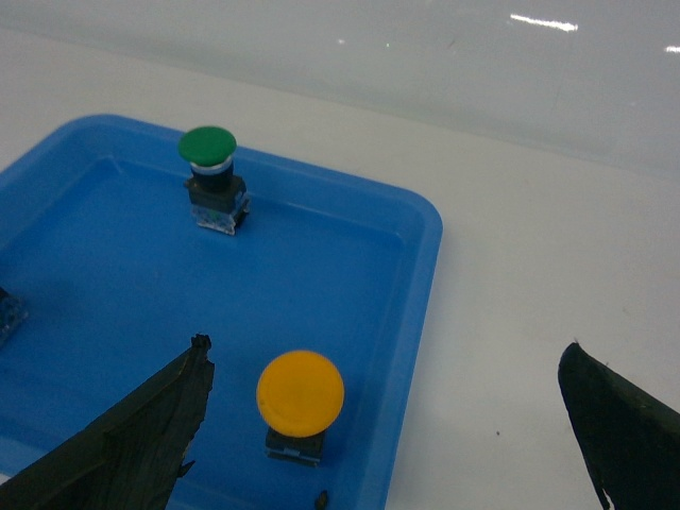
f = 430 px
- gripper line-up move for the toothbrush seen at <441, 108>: Not in the image
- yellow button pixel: <300, 392>
